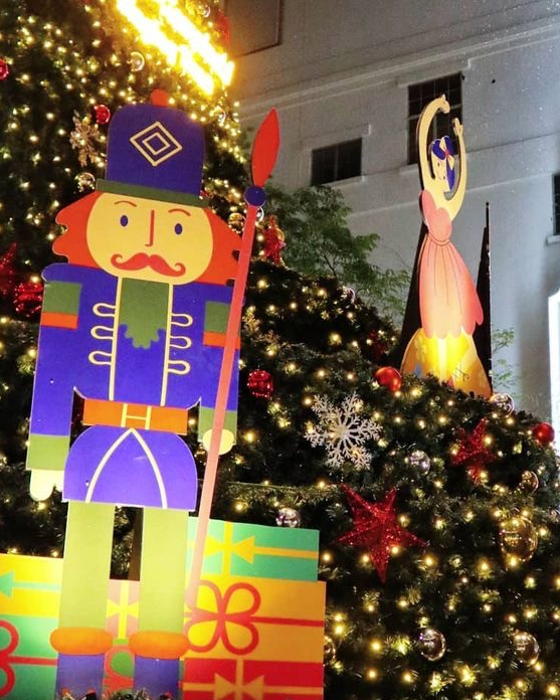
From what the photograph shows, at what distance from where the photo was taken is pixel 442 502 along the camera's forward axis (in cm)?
552

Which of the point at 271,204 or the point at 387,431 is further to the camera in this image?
the point at 271,204

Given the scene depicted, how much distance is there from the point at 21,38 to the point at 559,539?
4761 mm

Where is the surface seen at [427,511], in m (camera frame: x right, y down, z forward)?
(0.76, 0.82, 5.45)

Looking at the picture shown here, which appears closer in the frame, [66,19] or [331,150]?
[66,19]

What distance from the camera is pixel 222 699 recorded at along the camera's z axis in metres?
4.08

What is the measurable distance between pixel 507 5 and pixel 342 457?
1050cm

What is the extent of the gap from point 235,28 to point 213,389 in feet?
46.9

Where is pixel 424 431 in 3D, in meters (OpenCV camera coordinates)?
(0.83, 0.47, 6.08)

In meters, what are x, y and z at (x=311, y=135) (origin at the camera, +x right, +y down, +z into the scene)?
(0.47, -3.28, 16.12)

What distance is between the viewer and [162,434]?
4.00 m

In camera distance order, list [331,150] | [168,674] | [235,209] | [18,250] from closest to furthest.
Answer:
[168,674] < [18,250] < [235,209] < [331,150]

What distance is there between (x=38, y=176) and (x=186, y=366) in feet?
11.5

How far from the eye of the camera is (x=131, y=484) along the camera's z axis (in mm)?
3910

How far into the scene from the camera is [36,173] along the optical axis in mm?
7136

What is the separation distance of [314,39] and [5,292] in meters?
11.0

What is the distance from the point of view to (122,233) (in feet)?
13.6

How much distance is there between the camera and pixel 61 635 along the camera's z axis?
375 cm

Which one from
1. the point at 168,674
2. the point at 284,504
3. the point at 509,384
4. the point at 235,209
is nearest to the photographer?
the point at 168,674

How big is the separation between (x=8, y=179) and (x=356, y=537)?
11.3ft

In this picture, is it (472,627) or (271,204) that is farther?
(271,204)

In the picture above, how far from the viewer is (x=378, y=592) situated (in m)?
5.17

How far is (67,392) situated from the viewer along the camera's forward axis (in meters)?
3.99
